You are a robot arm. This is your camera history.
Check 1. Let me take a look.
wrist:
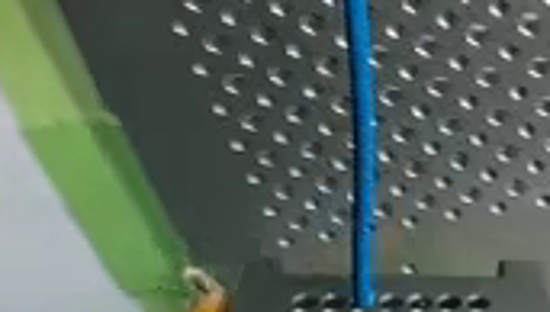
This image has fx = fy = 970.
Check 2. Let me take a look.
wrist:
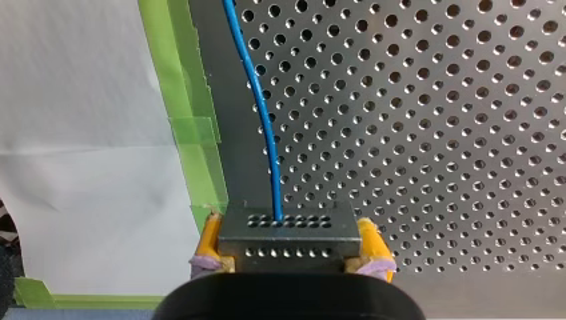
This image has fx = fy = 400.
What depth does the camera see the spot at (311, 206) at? 36.9 centimeters
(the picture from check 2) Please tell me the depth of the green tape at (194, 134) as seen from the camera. 35.1 centimeters
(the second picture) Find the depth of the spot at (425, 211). 35.1 centimeters
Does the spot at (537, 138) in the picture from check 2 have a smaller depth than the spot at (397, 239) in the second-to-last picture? yep
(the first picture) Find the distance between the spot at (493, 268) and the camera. 43.9 centimeters
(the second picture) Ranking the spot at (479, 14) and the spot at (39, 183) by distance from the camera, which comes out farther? the spot at (39, 183)
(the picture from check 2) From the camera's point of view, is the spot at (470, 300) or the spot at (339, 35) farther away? the spot at (470, 300)
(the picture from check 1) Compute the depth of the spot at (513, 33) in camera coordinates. 35.8 centimeters
